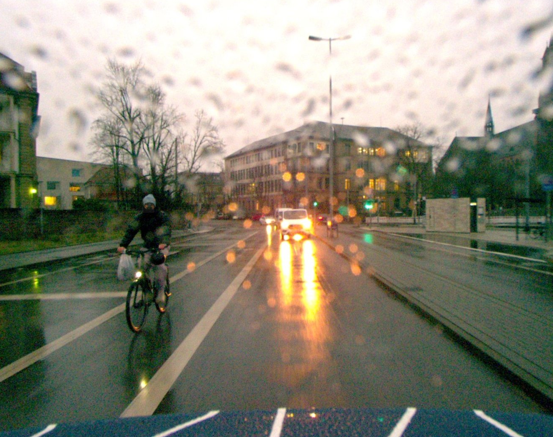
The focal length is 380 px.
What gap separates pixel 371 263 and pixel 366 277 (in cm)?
203

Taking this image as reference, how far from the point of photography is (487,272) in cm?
1046

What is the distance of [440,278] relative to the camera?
9.35 m

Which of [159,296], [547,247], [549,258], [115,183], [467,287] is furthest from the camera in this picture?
[115,183]

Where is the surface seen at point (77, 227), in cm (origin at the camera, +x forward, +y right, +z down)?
(3551, -1820, 86)

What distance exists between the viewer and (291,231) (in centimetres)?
2558

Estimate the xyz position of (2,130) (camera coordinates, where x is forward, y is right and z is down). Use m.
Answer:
(39.63, -27.86, -8.95)

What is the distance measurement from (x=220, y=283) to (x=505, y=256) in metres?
11.2

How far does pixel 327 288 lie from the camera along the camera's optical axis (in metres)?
8.57

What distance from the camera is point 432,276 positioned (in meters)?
9.04

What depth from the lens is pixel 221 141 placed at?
50.5 meters

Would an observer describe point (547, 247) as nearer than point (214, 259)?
No

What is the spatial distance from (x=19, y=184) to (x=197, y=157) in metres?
20.1

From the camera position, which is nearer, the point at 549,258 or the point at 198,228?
the point at 549,258

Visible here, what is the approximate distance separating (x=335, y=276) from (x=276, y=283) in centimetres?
167

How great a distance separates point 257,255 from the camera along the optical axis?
52.7 feet

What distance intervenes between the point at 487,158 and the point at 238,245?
7133 centimetres

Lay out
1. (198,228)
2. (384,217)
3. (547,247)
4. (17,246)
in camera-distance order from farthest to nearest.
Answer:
1. (384,217)
2. (198,228)
3. (17,246)
4. (547,247)

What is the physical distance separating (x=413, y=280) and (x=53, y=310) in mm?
7397

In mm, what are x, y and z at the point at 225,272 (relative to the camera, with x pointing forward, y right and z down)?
(11426, -1499, 1598)

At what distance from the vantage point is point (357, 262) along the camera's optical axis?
11.7m

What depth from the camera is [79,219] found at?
35.6 meters
